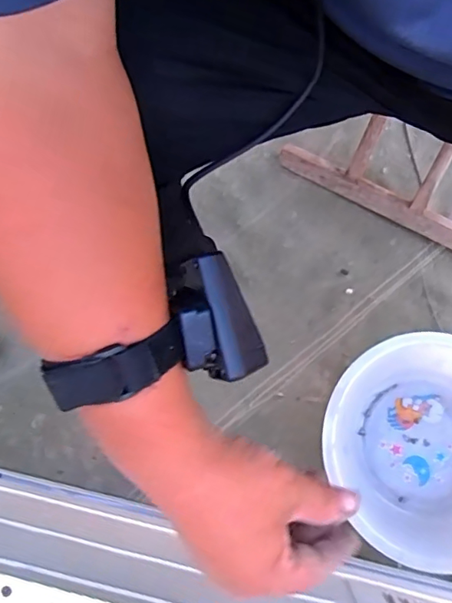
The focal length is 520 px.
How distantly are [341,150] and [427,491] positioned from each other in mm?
472

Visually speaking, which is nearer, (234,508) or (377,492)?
(234,508)

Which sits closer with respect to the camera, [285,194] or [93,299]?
[93,299]

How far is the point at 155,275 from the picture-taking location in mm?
260

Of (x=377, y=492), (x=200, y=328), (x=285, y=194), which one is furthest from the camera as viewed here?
(x=285, y=194)

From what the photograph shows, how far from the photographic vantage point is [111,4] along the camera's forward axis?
0.22m

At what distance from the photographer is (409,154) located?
73.5 cm

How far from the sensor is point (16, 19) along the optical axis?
17.7cm

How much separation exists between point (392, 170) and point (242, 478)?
22.73 inches

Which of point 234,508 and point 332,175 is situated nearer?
point 234,508

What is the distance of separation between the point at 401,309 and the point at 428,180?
0.582 ft

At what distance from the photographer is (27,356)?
71.5 cm

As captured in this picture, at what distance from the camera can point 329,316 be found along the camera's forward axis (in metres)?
0.71

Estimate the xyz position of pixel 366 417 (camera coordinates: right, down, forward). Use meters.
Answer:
(0.182, 0.149, 0.681)

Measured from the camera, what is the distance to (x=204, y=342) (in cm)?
27.4

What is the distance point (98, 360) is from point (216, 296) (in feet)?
0.23

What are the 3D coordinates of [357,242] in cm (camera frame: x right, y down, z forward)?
(18.6, -8.3, 71.9)

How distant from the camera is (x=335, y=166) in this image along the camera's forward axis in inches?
29.17

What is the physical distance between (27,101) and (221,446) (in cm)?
19.3

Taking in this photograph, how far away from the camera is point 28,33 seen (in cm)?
18.3

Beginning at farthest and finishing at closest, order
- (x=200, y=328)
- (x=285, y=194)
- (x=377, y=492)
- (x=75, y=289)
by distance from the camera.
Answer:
(x=285, y=194)
(x=377, y=492)
(x=200, y=328)
(x=75, y=289)

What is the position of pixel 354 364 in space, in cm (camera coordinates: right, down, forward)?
(15.5, 7.5, 63.1)

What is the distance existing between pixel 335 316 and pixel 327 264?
7.2cm
